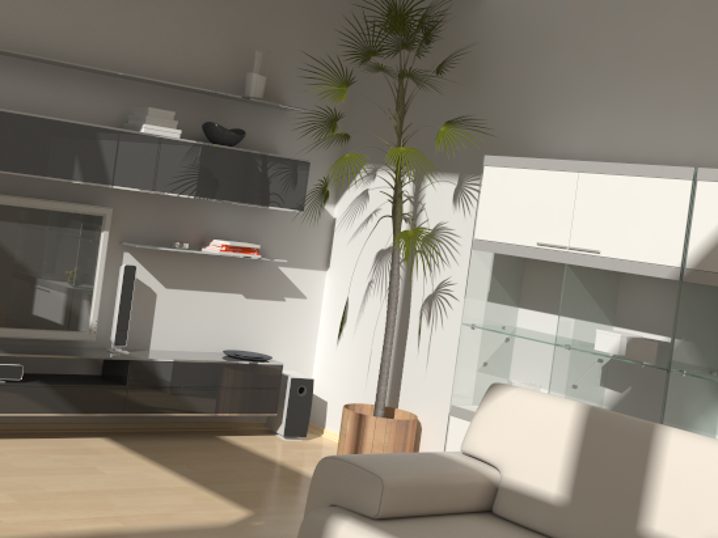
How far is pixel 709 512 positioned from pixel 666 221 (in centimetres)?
181

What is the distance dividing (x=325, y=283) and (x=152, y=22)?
200 cm

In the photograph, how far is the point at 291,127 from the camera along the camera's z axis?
7026mm

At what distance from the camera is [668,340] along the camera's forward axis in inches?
213

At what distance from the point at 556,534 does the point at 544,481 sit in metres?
0.18

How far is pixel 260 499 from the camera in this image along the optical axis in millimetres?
5462

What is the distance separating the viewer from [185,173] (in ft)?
20.5

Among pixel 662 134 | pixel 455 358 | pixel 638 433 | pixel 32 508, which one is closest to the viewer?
pixel 638 433

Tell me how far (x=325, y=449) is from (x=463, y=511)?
9.60 ft

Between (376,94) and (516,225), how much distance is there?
5.98 ft

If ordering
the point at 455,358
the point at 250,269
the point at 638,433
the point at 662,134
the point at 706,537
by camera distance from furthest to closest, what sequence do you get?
the point at 250,269 > the point at 455,358 > the point at 662,134 > the point at 638,433 > the point at 706,537

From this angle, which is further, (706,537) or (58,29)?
(58,29)

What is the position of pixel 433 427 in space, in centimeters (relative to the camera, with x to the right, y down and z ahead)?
(41, 88, 652)

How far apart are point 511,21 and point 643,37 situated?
0.88m

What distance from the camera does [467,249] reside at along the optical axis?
6.42 metres

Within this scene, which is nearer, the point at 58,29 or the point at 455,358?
the point at 58,29

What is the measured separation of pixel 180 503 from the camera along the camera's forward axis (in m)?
5.18

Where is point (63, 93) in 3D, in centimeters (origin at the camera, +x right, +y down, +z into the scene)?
(-157, -93, 605)

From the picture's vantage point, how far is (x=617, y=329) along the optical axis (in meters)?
5.63

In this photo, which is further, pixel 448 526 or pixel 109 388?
pixel 109 388

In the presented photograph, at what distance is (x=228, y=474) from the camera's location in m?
5.85

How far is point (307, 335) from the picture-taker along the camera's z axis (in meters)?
7.30

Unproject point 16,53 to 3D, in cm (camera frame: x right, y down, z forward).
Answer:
(-170, -107, 565)
